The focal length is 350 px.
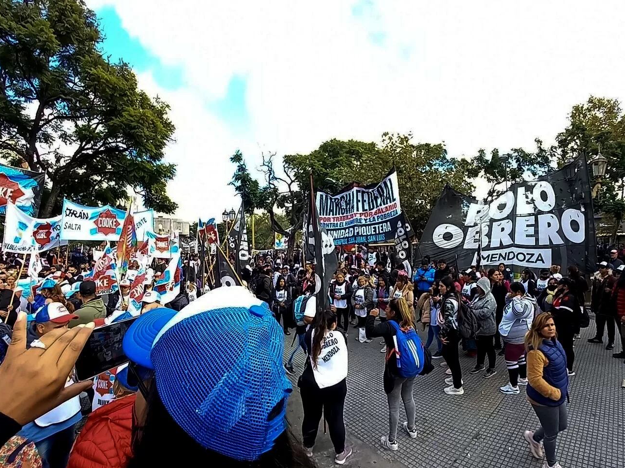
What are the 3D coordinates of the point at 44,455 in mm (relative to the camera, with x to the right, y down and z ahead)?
(-2121, 1767, 2859)

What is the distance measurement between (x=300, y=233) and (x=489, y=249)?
3284 centimetres

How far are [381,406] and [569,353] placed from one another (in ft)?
10.7

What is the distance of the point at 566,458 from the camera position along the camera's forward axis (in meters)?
3.59

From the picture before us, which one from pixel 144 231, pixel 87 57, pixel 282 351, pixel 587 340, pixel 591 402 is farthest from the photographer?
pixel 87 57

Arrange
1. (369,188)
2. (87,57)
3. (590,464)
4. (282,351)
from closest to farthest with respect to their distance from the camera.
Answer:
(282,351), (590,464), (369,188), (87,57)

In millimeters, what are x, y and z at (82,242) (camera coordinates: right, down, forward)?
(-22900, 849, 35762)

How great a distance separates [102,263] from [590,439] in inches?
350

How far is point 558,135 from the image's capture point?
21.5 m

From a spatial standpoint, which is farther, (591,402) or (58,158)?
(58,158)

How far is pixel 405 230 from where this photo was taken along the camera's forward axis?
8995mm

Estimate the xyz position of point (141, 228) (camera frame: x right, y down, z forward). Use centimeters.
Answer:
(-557, -18, 1158)

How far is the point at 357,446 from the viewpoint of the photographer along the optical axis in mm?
4087

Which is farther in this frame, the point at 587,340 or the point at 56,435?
the point at 587,340

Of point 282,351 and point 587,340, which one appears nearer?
point 282,351

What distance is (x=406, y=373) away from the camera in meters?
3.74

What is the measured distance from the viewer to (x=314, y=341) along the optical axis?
3675 millimetres

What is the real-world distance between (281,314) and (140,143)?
1671 centimetres

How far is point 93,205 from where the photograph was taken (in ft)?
73.5

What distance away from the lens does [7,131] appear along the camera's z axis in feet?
64.8

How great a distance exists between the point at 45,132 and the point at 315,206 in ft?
75.5

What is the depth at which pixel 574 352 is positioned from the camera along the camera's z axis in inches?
265

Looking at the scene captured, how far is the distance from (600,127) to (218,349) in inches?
1062
